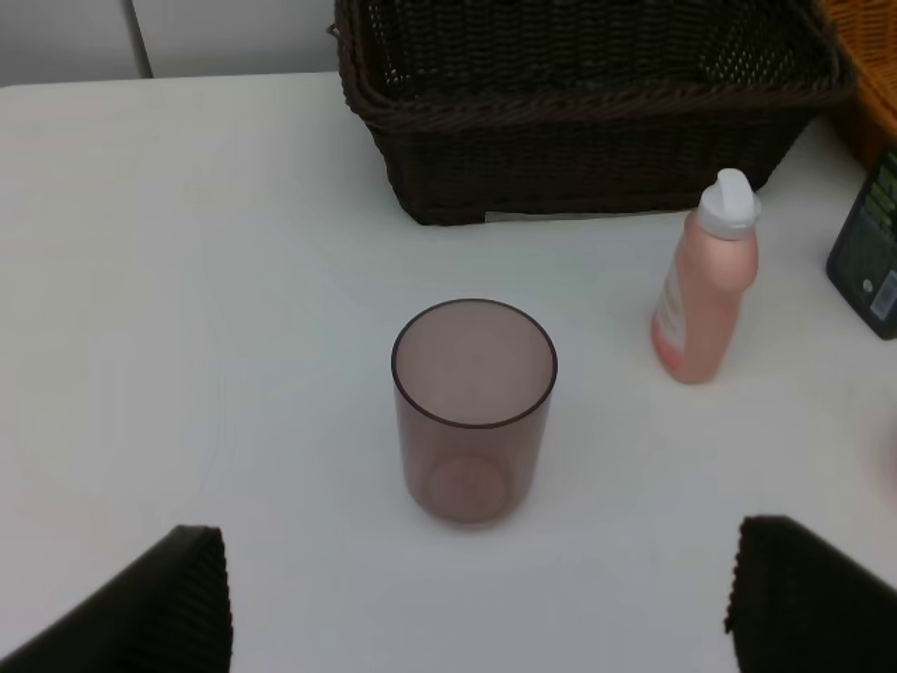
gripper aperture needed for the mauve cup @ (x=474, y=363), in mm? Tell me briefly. The mauve cup @ (x=474, y=363): about 64 millimetres.
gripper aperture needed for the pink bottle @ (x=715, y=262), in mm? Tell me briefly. The pink bottle @ (x=715, y=262): about 40 millimetres.
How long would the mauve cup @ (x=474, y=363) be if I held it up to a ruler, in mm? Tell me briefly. It's about 105 millimetres long.
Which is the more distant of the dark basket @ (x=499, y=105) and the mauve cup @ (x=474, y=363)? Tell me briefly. The dark basket is the farther one.
